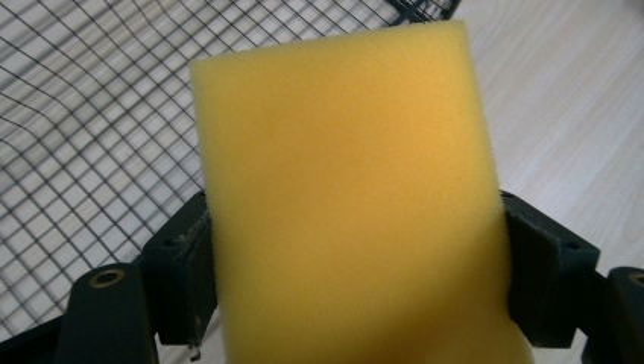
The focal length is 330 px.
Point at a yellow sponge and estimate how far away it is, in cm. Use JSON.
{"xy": [363, 255], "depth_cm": 7.5}
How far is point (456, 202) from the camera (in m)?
0.076
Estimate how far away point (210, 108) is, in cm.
7.8
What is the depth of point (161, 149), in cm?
20.9
